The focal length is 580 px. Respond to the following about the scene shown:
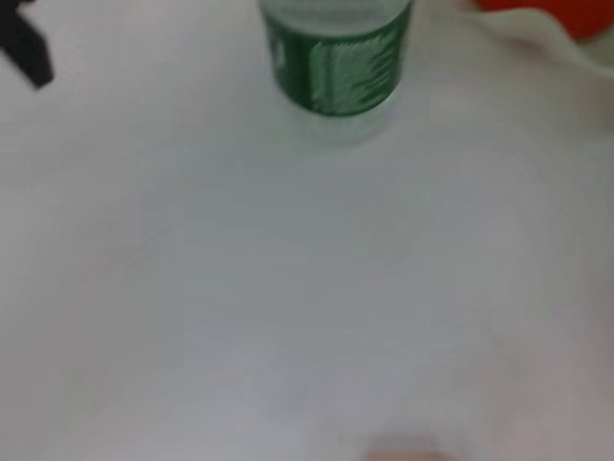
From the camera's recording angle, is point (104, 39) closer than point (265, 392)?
No

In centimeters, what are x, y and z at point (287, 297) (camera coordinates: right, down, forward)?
(-1.1, 2.8, 25.3)

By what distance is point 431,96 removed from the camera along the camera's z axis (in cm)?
28.7

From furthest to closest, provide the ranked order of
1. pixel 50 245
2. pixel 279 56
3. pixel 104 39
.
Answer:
pixel 104 39 → pixel 50 245 → pixel 279 56

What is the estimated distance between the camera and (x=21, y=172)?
0.28m

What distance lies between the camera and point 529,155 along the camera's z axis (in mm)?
275

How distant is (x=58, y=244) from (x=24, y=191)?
0.03 meters

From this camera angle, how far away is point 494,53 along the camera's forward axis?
0.30 meters

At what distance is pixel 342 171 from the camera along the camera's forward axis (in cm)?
27.4

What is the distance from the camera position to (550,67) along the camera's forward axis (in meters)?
0.29

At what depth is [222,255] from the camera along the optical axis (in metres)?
0.26

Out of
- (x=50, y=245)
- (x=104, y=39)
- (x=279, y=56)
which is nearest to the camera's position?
(x=279, y=56)

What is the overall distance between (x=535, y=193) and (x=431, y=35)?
0.324 ft

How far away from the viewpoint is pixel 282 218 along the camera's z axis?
26.6cm

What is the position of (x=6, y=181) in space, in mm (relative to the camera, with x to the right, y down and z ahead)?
(-144, -23, 276)

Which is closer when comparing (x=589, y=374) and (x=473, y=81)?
(x=589, y=374)

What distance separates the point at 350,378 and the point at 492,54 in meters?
0.18

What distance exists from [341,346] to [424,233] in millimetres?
63

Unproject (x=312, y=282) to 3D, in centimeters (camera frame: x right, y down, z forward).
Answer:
(0.0, 2.2, 25.5)

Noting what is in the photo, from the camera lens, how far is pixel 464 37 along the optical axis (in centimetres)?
29.9

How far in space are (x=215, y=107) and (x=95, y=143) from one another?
2.36 inches

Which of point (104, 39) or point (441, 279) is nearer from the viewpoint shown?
point (441, 279)

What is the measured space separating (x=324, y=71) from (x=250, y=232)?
0.08 m
